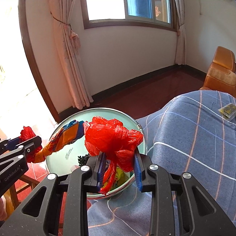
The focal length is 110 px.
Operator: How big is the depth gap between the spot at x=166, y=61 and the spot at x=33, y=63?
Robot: 45.9 inches
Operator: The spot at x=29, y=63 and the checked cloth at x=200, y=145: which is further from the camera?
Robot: the spot at x=29, y=63
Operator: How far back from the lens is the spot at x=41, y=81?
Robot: 31.5 inches
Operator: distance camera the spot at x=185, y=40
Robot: 61.7 inches
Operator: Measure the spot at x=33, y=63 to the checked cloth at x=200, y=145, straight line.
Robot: 44.5 inches
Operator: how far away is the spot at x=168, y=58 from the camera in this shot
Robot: 70.8 inches
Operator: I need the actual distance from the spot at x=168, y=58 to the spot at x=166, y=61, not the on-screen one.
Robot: 3.4 inches
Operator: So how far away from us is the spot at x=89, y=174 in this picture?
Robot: 2.8 inches
